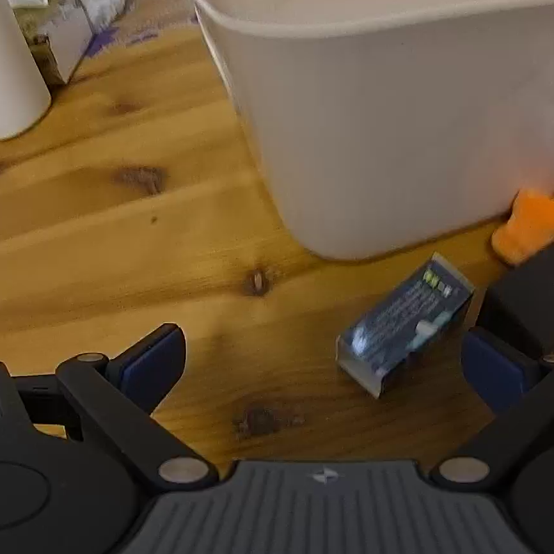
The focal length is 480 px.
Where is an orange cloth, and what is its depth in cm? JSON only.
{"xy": [539, 219], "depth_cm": 17.8}
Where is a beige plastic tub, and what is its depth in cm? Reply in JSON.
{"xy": [421, 54], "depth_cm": 12.6}
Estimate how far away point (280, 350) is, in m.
0.190
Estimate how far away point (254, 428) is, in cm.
16.8
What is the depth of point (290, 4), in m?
0.299
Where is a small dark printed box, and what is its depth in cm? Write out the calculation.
Pixel: (428, 302)
Endpoints: (350, 374), (460, 273)
Apparent size = √((460 − 350)² + (374 − 273)²) = 149 px
Real size ≈ 5.6 cm
Depth = focal length × real size / apparent size = 480 × 5.6 / 149 = 18.0 cm
